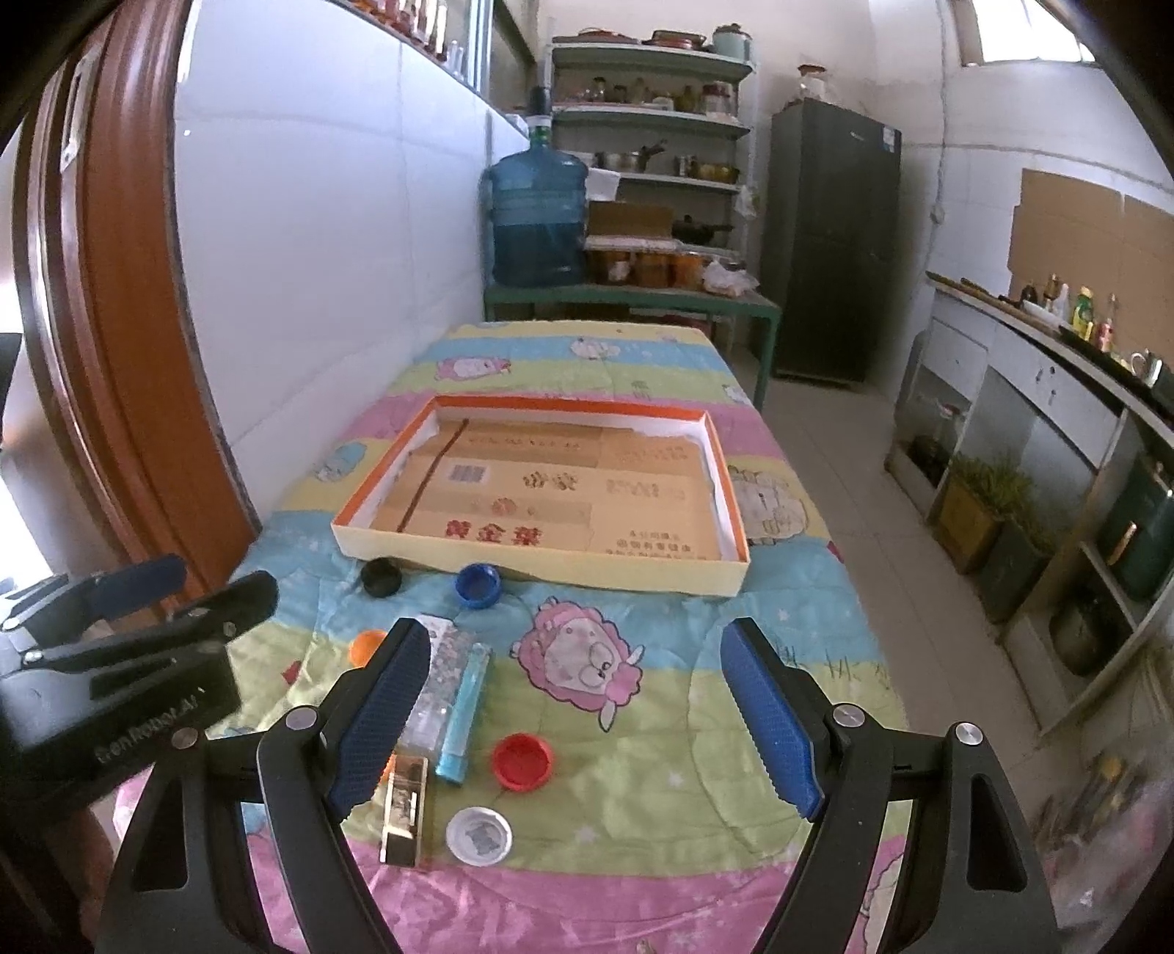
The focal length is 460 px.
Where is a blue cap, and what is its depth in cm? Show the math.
Pixel: (478, 584)
Edge pixels: (458, 596), (500, 575)
Apparent span = sqrt((500 - 458)^2 + (596 - 575)^2) = 47 px
Real span: about 3.2 cm
Distance from the camera = focal length * real span / apparent span = 460 * 3.2 / 47 = 31.3 cm
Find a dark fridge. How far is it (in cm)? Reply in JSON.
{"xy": [829, 227], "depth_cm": 158.9}
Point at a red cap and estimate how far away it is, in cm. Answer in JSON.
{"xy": [523, 759], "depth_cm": 20.5}
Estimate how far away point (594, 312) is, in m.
1.71
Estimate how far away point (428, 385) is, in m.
0.59
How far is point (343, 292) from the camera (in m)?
0.46
